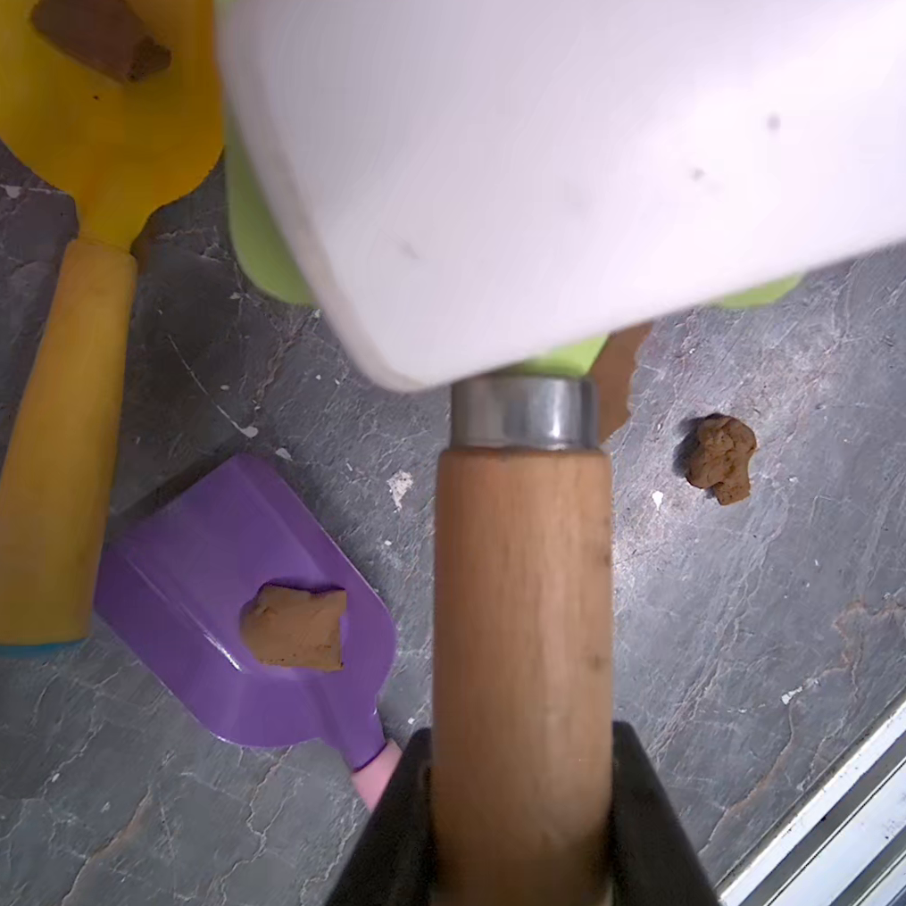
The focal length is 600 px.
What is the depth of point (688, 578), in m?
0.22
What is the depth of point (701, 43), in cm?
4.2
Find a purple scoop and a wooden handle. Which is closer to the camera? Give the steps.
Purple scoop: at (235, 538), depth ≈ 18.8 cm
Wooden handle: at (520, 780), depth ≈ 6.0 cm
Depths: 6.0 < 18.8
Closer: wooden handle
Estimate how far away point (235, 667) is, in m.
0.19
